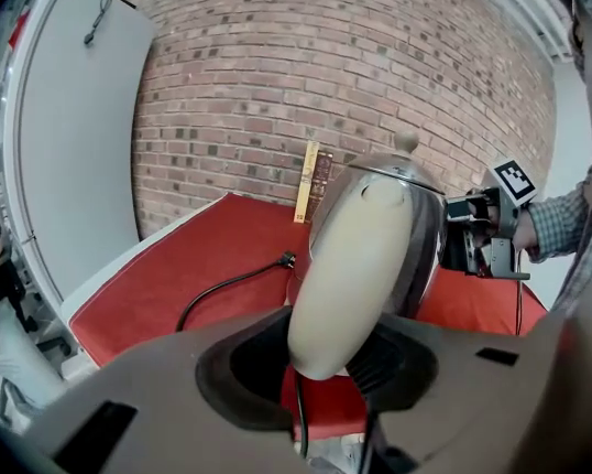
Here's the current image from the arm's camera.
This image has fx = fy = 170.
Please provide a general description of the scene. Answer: A shiny metal kettle with a cream handle stands on a red surface in front of a brick wall, with the gripper positioned around its handle. A black power cable lies on the surface, and a person in a checked sleeve is at the right, holding a dark device.
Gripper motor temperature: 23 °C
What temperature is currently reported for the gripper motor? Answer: 23 °C
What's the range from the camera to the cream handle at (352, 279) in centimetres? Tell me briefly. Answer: From where the picture was taken, the cream handle at (352, 279) is about 6.2 cm away.
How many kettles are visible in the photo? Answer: There is one kettle visible in the photo.
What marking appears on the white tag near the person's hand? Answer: The tag bears a black-and-white square pattern resembling a fiducial marker.
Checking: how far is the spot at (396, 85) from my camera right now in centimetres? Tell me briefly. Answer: The estimated depth of the spot at (396, 85) from the camera is 41.4 cm.
